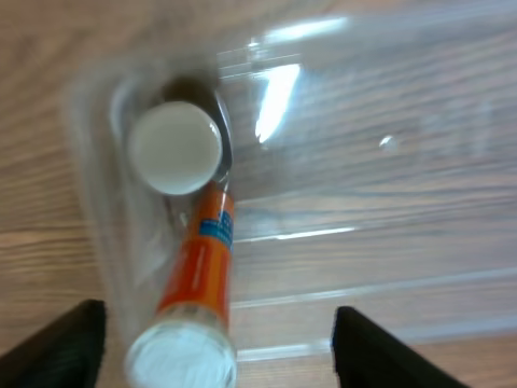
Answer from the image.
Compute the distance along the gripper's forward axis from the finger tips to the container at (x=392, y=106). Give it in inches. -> 6 inches
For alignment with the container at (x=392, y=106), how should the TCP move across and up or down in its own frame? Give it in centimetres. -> right: 11 centimetres, then up: 3 centimetres
